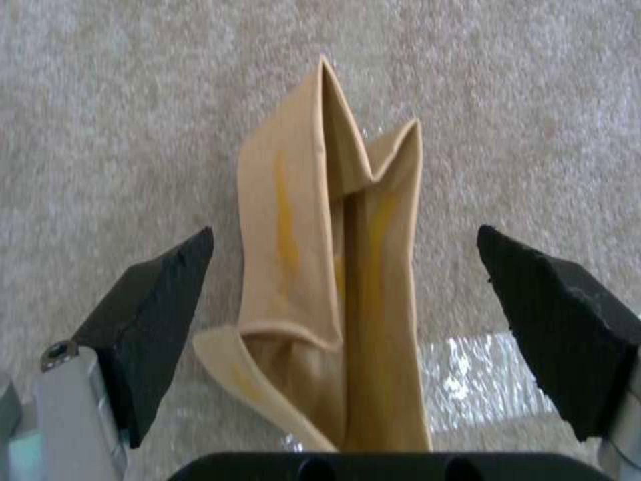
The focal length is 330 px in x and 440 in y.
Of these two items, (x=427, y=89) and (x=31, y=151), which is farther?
(x=427, y=89)

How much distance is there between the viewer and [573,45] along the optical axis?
0.273 metres

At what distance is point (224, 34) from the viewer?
0.225 m

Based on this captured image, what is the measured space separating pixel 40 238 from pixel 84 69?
0.084m

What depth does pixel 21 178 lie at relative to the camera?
189 mm

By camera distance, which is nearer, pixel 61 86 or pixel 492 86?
pixel 61 86

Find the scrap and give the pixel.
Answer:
(320,267)

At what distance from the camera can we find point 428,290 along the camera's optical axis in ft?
0.710

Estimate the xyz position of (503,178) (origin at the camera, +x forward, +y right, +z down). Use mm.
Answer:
(240, 135, -35)

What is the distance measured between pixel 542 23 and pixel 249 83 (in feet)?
0.810

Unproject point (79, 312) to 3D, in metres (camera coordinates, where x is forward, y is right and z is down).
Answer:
(0.182, -0.137, 0.031)

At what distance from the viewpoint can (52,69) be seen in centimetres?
20.2

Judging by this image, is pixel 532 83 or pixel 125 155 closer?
pixel 125 155

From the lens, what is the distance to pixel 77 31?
209 millimetres

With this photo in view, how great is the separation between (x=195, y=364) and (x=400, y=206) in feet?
0.432

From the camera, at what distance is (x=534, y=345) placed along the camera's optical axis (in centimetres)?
9.5

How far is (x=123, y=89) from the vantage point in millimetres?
207

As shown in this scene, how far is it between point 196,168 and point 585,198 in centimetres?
28.6
